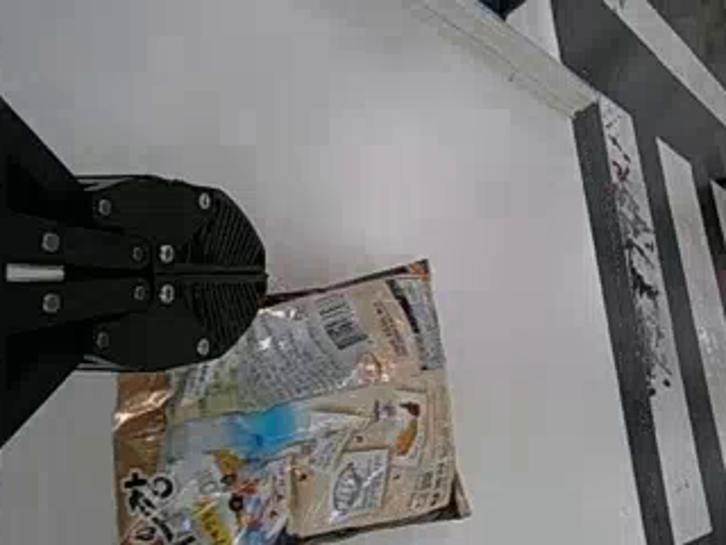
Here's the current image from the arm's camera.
Q: is the surface at (x=588, y=157) closer than 10ft to the camera
A: Yes.
Q: Looking at this photo, what's the depth of the surface at (x=420, y=60) (feet)?
A: 1.5ft.
Q: How far off is the surface at (x=613, y=339) from whoever took this picture (feet)?
A: 6.6ft.
Q: Need the closer of the surface at (x=649, y=491) and the surface at (x=622, y=64) to the camera.
A: The surface at (x=649, y=491).
Q: How far away does the surface at (x=593, y=112) sit from the point where this was shot (feet)?
A: 8.1ft.
Q: I need to know if the surface at (x=631, y=153) is closer than 20ft to the camera.
A: Yes.
